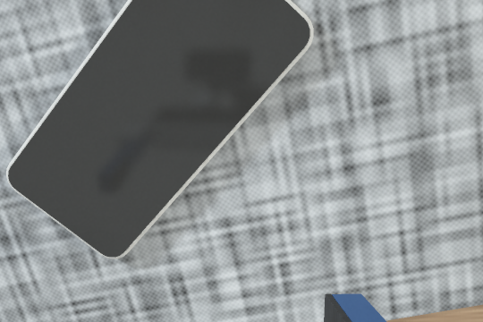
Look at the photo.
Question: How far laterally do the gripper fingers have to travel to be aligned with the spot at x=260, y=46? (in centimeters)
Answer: right by 4 cm

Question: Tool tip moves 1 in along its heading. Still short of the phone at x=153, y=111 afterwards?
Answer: yes

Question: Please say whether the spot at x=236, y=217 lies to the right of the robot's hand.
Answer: yes

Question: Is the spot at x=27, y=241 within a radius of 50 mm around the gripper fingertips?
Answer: no

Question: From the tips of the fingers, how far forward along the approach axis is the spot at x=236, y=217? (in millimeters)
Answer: ~73 mm

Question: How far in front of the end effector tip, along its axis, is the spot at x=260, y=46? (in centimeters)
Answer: ~5 cm

